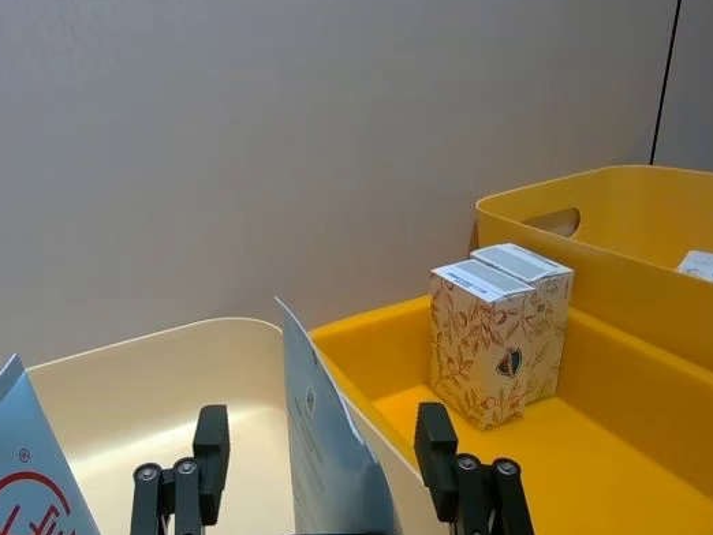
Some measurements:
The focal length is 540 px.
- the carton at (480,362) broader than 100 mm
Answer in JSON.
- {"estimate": false}
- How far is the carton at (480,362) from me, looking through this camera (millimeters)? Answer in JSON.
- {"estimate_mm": 339}
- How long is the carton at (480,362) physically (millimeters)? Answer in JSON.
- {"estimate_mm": 110}
